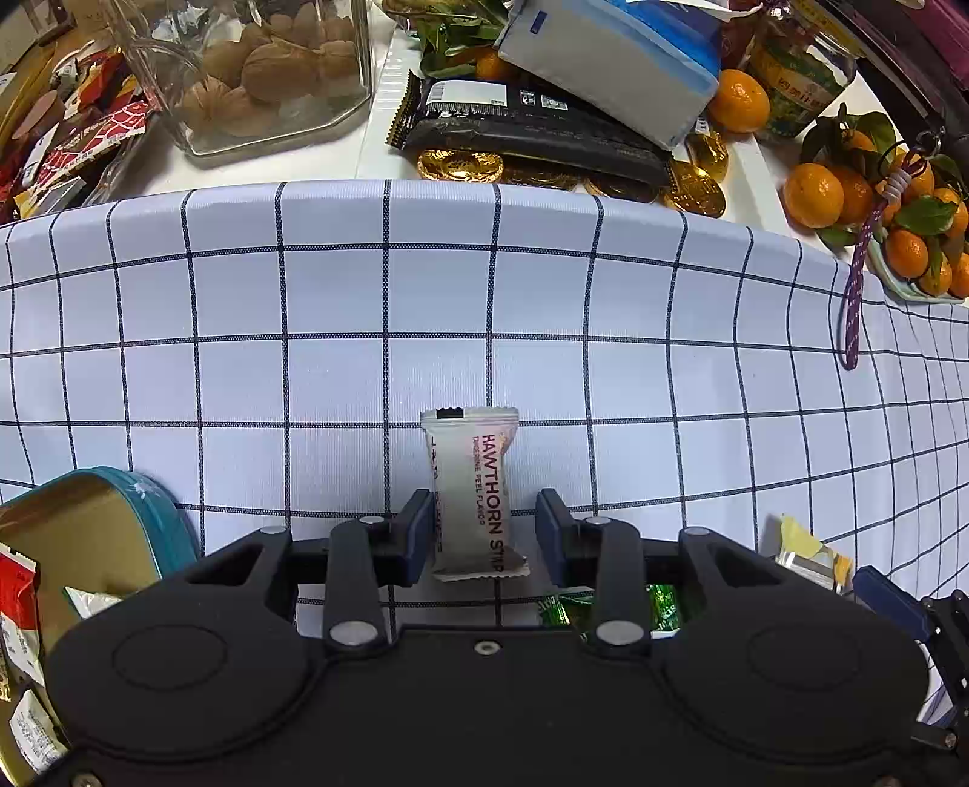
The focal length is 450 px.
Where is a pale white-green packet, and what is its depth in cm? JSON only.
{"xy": [469, 441], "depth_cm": 15.7}
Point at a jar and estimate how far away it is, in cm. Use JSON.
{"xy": [234, 75], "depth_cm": 15.3}
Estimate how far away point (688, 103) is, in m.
0.161
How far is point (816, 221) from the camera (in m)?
0.210
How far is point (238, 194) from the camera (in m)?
0.138
